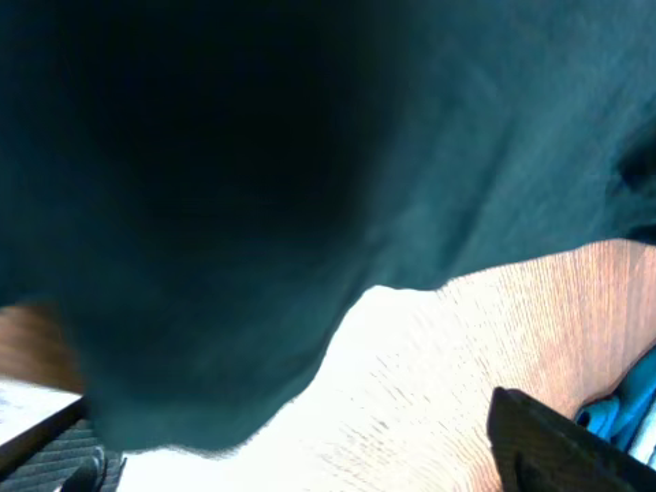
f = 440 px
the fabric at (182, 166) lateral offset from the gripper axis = 2.4 cm to the left.
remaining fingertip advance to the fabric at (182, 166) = 0.7 cm.
